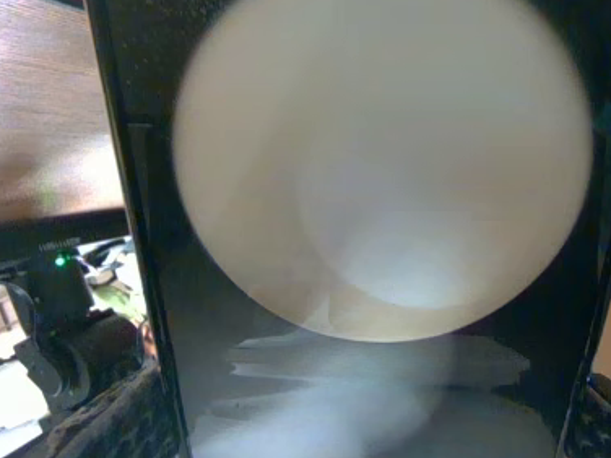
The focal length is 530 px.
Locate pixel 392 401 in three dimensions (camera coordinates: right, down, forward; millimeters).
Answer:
(15, 29, 89)

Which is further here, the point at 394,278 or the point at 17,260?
the point at 17,260

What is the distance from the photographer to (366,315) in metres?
0.081

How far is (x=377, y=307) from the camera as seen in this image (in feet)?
0.261

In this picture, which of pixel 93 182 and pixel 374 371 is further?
pixel 93 182

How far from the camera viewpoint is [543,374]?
84mm

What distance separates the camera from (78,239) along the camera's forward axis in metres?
0.539

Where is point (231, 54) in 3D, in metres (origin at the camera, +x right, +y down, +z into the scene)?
(-0.009, -0.022, 0.066)

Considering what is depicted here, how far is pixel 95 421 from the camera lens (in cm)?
7.7

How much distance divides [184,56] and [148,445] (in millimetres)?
58

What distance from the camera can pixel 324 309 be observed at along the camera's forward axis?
0.266ft

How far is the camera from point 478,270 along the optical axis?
75mm

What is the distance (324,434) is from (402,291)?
1.31 inches

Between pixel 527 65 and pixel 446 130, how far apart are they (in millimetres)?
13

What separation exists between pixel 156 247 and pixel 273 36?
0.036 metres

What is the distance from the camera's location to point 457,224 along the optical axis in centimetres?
7.2

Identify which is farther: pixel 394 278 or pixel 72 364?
pixel 72 364

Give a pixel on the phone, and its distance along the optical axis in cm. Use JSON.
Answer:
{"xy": [382, 213], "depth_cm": 7.3}
